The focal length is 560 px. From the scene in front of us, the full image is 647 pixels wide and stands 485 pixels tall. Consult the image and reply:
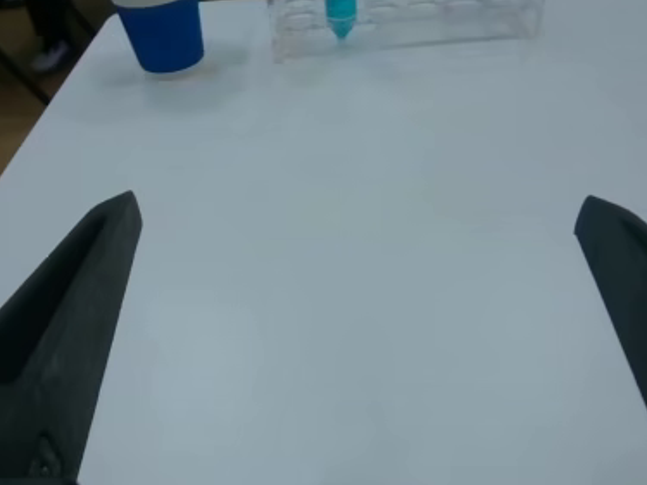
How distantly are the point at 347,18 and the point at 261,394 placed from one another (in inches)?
13.70

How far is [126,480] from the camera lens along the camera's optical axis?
0.23 metres

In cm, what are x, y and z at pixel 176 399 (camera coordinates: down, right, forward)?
(7.3, -6.8, 25.9)

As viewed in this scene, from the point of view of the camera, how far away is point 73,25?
7.515 ft

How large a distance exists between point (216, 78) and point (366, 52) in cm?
13.6

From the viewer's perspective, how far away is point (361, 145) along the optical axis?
395 mm

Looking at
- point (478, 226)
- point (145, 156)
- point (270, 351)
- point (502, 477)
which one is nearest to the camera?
point (502, 477)

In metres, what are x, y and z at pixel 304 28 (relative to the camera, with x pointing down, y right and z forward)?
(-0.203, -0.018, 0.525)

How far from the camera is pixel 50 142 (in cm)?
43.1

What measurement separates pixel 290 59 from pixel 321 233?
0.769 feet

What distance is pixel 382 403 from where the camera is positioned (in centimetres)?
25.1

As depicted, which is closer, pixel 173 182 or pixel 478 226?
pixel 478 226

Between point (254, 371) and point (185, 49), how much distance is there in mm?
324

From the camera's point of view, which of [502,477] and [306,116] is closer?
[502,477]

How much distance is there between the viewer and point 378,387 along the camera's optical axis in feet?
0.84

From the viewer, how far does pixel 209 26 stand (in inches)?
22.40

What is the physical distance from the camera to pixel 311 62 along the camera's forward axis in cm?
49.2

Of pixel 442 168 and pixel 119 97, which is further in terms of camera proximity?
pixel 119 97

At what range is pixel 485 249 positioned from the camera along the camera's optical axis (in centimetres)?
31.3

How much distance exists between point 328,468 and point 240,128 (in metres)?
0.27

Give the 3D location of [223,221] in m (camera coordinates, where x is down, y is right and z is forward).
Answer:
(-0.013, -0.063, 0.347)

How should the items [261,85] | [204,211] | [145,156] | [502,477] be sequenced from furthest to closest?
[261,85], [145,156], [204,211], [502,477]

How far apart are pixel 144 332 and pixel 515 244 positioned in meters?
0.21
